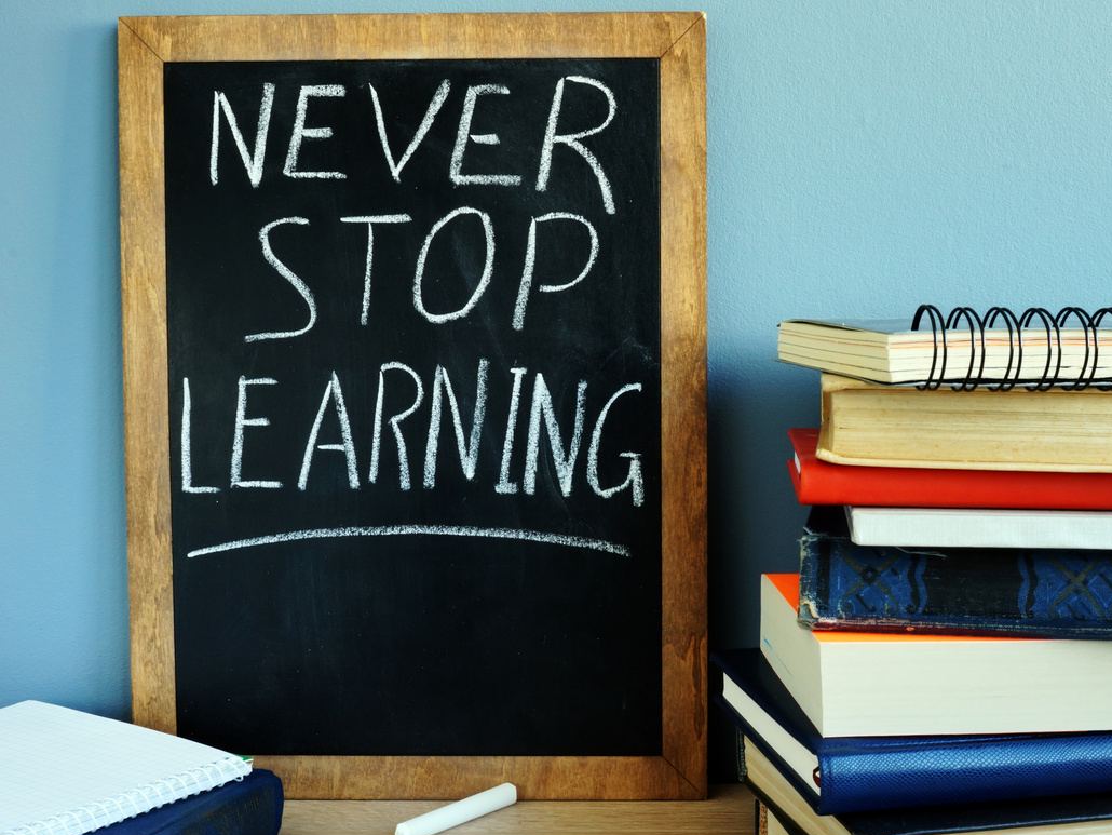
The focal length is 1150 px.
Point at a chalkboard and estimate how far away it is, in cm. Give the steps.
Pixel: (417, 396)
Edge pixels: (384, 21), (456, 792)
Size in the image = √((456 − 384)² + (792 − 21)²) = 774 px
Actual size ≈ 40.5 cm
Depth = focal length × actual size ÷ size in the image = 1150 × 40.5 ÷ 774 = 60.2 cm
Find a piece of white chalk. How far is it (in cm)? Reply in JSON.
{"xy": [456, 812], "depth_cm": 57.1}
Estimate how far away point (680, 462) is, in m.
0.602
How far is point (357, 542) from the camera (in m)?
0.607
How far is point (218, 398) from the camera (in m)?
0.607
